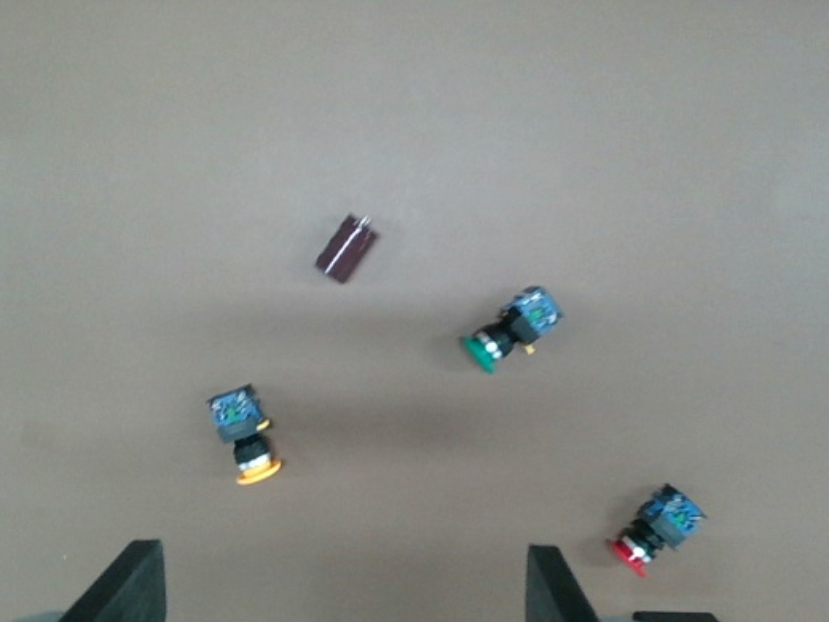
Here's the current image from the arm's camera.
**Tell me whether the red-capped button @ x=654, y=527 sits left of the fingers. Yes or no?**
No.

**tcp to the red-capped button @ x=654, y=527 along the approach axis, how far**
Looking down the gripper's axis, the fingertips are behind the red-capped button @ x=654, y=527 by 349 millimeters.

